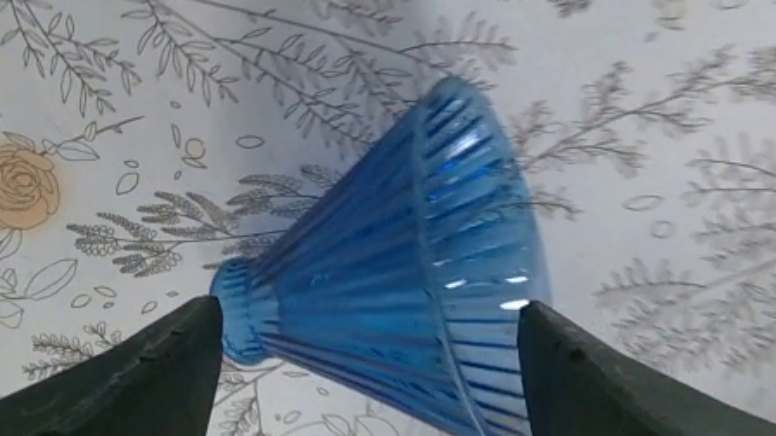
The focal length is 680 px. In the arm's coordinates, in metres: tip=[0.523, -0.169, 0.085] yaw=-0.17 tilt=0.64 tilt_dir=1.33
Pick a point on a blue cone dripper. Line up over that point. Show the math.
Blue cone dripper: pixel (394, 289)
Where the gripper would land: (366, 301)
Gap right in the picture ≈ 0.005 m
Gap up in the picture ≈ 0.004 m
Picture right, in the arm's axes = (cos(yaw), sin(yaw)) = (cos(-0.17), sin(-0.17)) = (0.986, -0.169)
Picture up, in the arm's axes = (-sin(yaw), cos(yaw)) = (0.169, 0.986)
Move = gap right × picture right + gap up × picture up = 0.005 × (0.986, -0.169) + 0.004 × (0.169, 0.986) = (0.006, 0.003) m
Target = tip + move = (0.523, -0.169) + (0.006, 0.003) = (0.529, -0.166) m
Length of the move = √(0.006² + 0.003²) = 0.007 m
Lined up to begin with (within 0.02 m)? 0.007 < 0.02, so yes
